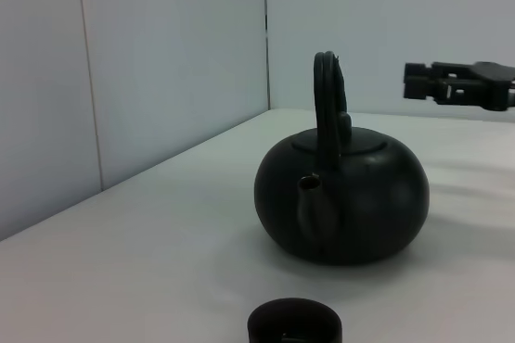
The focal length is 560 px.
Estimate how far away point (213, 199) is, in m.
0.584
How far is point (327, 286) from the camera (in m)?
0.405
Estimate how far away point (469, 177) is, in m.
0.600
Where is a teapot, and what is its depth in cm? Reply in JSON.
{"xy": [342, 199], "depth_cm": 39.2}
